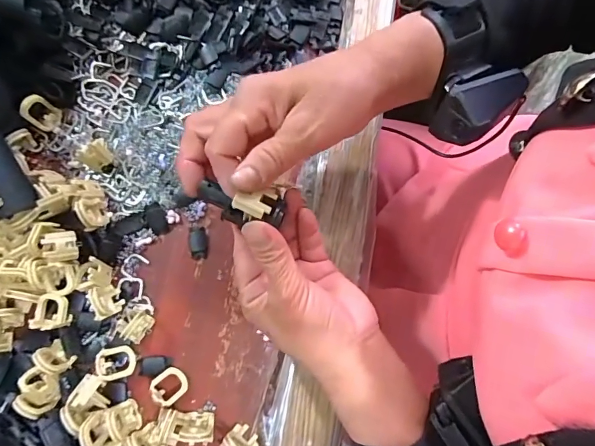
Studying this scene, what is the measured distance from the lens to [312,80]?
0.681ft

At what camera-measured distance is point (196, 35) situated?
33.3 cm

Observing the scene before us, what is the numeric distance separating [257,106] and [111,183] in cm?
16.6

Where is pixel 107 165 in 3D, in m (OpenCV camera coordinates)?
(-0.150, -0.045, 0.308)

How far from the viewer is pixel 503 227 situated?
0.168m

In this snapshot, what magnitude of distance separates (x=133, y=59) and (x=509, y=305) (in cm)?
33.1

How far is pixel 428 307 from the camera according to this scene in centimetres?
30.7

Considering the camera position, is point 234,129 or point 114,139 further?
point 114,139

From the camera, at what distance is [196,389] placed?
0.929 feet

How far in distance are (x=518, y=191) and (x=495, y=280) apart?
48mm

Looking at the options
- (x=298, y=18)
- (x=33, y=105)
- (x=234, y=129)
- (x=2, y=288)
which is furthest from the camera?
(x=298, y=18)

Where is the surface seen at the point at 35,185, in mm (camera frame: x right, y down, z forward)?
(-189, -27, 282)

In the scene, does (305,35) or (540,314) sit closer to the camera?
(540,314)

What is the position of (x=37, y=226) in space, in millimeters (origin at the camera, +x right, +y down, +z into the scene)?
(-187, 3, 281)

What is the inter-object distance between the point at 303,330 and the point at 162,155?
0.184 metres

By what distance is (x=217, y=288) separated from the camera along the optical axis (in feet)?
0.989

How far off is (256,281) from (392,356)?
0.093m

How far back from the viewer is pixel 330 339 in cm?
21.4

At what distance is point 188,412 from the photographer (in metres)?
0.278

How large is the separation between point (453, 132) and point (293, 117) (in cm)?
10.3

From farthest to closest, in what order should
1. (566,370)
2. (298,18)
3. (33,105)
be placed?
(298,18) > (33,105) > (566,370)

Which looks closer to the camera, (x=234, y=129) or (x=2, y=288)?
(x=234, y=129)

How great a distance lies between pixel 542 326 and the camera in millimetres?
149
